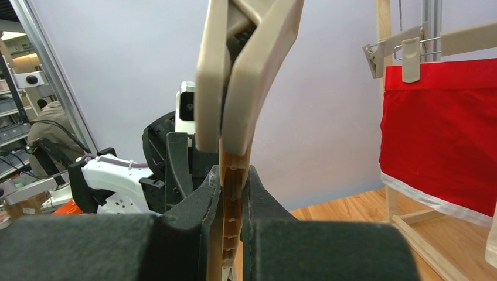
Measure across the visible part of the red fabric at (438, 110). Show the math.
Physical size ≈ 18.9 cm
Opposite edges: (438, 62), (438, 197)
Apparent size = 197 - 62 = 135 px
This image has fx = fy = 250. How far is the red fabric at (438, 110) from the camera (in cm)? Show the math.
Distance = focal length × physical size / apparent size = 250 × 18.9 / 135 = 35.0 cm
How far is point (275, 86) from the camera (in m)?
0.728
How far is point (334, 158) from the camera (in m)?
0.811
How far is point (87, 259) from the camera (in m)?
0.030
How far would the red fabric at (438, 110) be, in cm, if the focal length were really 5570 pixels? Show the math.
Distance = focal length × physical size / apparent size = 5570 × 18.9 / 135 = 779.8 cm
